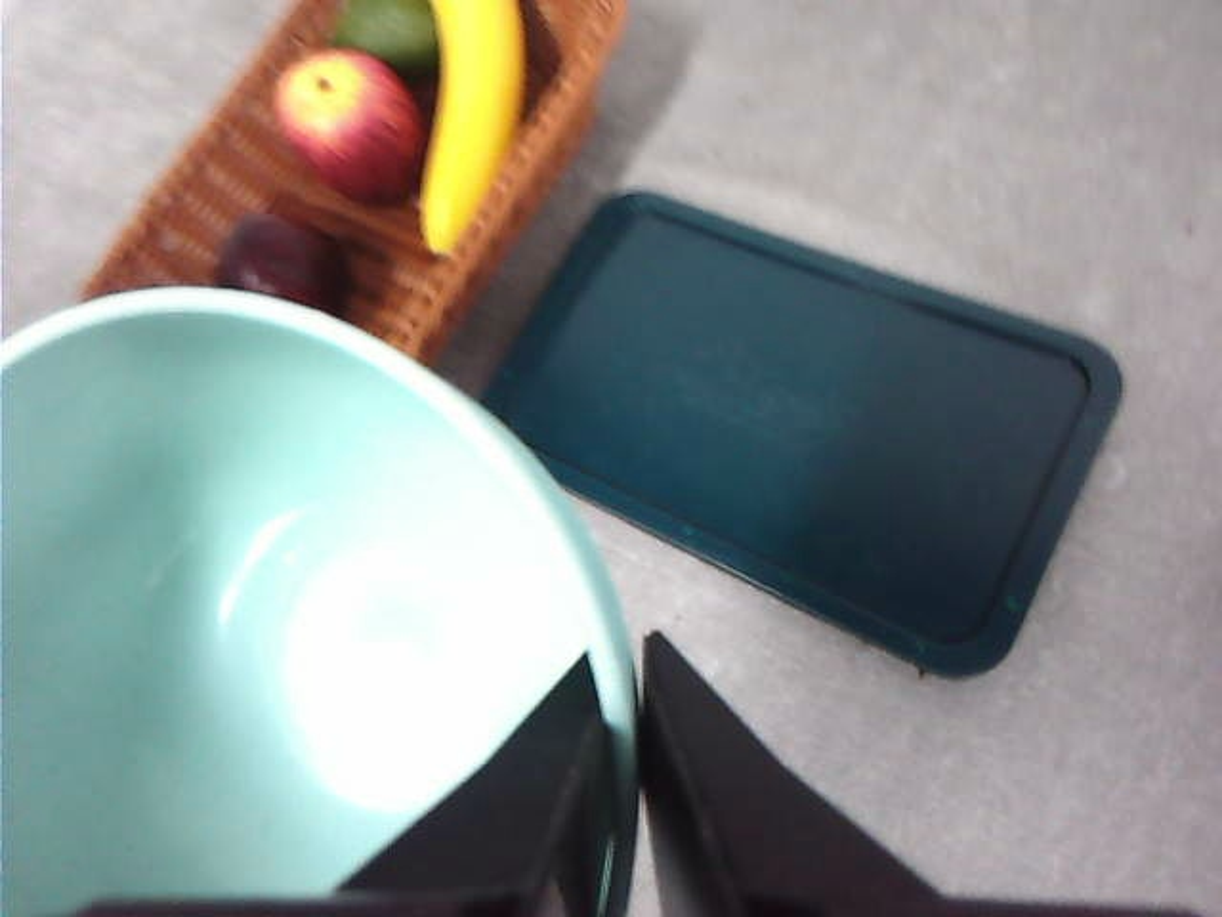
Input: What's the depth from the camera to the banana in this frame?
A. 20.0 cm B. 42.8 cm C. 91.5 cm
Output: B
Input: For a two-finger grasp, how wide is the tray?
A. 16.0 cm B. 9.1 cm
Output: A
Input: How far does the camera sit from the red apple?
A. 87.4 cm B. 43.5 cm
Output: B
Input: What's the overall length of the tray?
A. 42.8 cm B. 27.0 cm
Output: B
